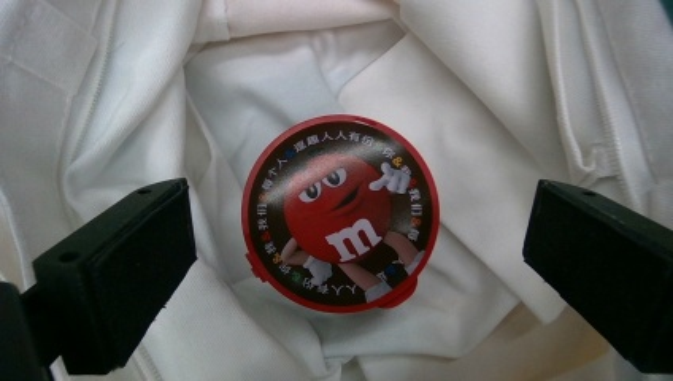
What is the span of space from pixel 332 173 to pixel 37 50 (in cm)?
11.0

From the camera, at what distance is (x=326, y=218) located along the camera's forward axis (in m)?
0.109

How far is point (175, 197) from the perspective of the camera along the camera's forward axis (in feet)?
0.275

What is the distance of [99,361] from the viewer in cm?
6.0

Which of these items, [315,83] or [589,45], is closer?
[589,45]

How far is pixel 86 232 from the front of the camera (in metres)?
0.066

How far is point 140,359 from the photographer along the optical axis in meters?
0.125

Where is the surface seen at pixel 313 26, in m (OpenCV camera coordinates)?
(-0.012, -0.088, 0.183)

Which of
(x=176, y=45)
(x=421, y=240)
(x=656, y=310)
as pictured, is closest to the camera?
(x=656, y=310)

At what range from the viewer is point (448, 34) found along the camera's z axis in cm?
15.9

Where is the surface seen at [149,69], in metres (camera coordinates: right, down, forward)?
(-0.079, -0.052, 0.146)

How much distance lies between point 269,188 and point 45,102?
0.293ft

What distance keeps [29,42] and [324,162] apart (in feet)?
0.353

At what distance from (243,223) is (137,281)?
4.5 cm

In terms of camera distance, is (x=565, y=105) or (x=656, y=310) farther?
(x=565, y=105)

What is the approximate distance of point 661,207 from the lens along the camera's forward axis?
0.106 metres

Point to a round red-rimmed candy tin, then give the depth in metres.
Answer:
(340, 213), 0.108 metres

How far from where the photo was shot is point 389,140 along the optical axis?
111mm
